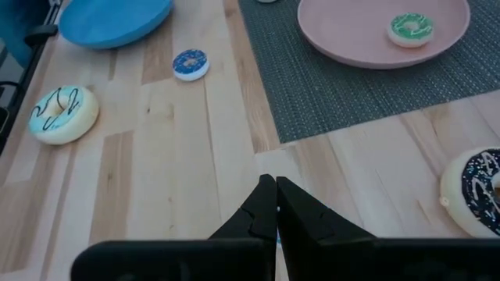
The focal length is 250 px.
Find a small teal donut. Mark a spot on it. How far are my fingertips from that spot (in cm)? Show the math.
Where the fingertips would meet: pixel (275, 185), depth ≈ 10.9 cm
Small teal donut: pixel (56, 108), depth ≈ 32.1 cm
Forward = object depth - fingertip depth = 32.1 - 10.9 = 21.2 cm
Right of the fingertips ≈ -25.9 cm
Down from the fingertips ≈ -6.2 cm
Distance = sqrt(forward^2 + right^2 + down^2) = sqrt(21.2^2 + (-25.9)^2 + (-6.2)^2) = 34.0 cm
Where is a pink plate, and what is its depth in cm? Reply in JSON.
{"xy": [342, 24], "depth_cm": 34.0}
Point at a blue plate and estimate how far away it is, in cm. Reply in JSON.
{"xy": [101, 23], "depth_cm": 43.3}
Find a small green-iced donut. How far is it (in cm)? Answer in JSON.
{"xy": [410, 30], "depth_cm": 29.5}
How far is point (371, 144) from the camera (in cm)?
25.4
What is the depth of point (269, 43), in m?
0.353
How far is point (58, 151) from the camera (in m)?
0.312
